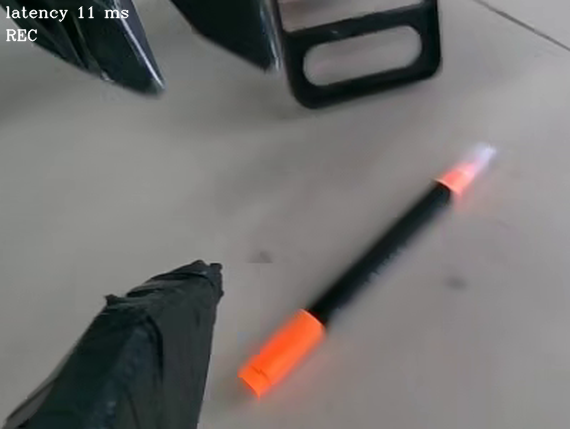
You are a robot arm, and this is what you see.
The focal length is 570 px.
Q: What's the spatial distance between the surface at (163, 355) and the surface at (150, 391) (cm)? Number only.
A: 0.5
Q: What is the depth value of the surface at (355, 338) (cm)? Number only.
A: 19.1
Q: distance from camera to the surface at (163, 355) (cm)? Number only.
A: 7.3
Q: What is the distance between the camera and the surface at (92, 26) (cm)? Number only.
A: 13.2
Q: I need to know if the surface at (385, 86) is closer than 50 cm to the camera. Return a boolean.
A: true
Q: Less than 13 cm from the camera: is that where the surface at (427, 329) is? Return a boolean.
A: false
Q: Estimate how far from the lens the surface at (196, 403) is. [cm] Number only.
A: 8.9
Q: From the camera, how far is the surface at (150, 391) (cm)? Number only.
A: 7.0
